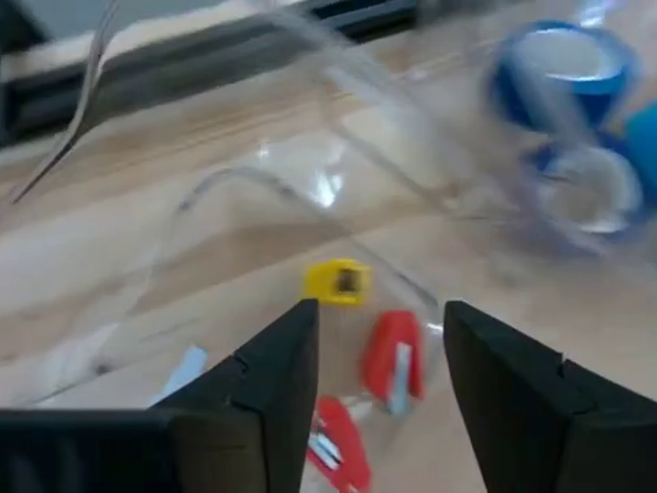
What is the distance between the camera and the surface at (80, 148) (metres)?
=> 0.216
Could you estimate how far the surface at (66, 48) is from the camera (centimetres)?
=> 21.3
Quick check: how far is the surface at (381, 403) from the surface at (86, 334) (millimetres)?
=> 138
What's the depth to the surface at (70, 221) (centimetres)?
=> 20.9
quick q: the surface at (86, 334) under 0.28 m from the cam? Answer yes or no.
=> Yes
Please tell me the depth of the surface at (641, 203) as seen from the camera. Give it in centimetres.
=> 20.8
